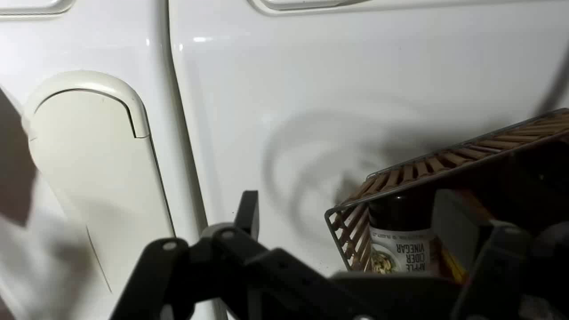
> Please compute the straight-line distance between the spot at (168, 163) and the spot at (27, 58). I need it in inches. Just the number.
6.6
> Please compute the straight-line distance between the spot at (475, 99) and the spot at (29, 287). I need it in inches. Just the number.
24.5
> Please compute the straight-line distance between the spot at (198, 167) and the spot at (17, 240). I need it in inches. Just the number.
10.6
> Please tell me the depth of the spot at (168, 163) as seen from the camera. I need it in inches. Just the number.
14.7
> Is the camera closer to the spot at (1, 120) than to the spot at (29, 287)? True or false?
true
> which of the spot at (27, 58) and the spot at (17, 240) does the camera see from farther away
spot at (17, 240)
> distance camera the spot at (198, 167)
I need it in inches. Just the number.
15.1
